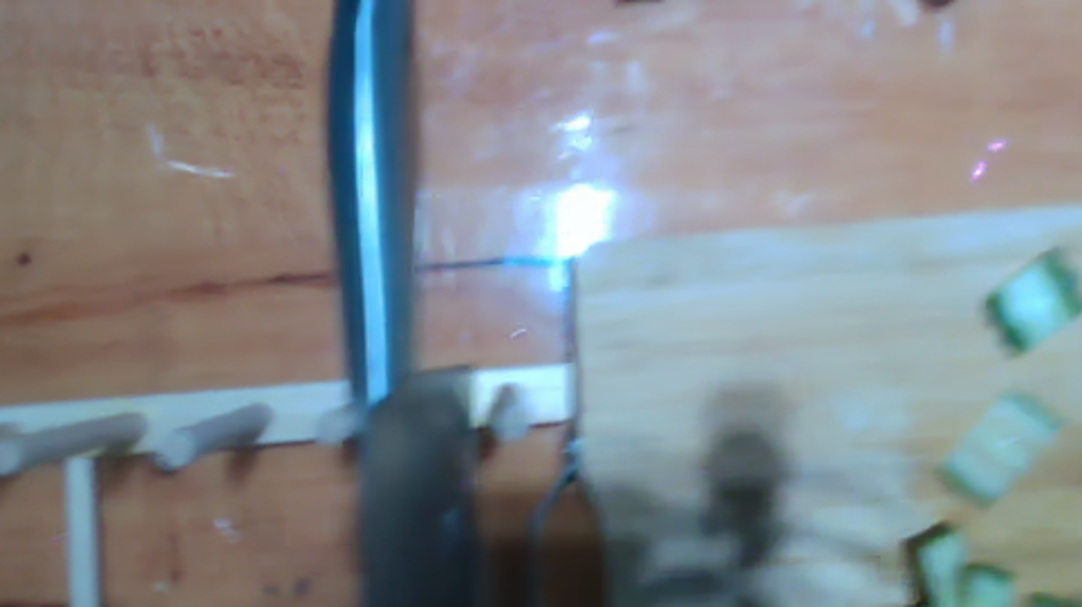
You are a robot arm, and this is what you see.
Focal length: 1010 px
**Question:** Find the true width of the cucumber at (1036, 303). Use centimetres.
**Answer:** 3.0 cm

